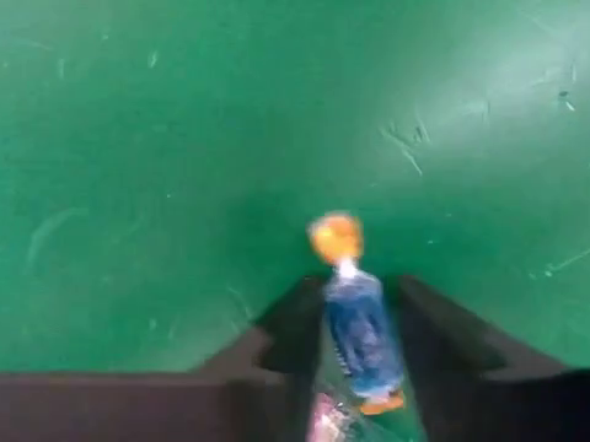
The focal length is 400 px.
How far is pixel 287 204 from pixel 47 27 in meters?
0.074

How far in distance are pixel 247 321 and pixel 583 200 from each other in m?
0.099

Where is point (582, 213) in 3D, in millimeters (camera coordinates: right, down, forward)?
(78, -2, 102)

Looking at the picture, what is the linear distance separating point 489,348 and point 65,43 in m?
0.119

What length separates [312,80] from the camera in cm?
10.2

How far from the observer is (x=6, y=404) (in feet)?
0.119

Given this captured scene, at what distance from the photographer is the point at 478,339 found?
0.066 meters

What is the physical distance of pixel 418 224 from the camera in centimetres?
10.6

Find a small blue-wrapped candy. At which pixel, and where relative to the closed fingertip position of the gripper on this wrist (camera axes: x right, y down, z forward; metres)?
(361, 345), offset (-0.002, 0.011, -0.010)

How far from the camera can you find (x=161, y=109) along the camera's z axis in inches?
4.18

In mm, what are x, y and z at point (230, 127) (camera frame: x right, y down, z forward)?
(-17, -24, 106)

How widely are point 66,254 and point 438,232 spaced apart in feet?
0.339

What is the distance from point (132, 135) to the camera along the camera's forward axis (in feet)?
0.355

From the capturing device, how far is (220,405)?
0.114 feet

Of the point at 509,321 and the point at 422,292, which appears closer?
the point at 422,292

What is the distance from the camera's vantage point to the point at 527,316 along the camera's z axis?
108 millimetres

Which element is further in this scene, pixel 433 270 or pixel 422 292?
pixel 433 270
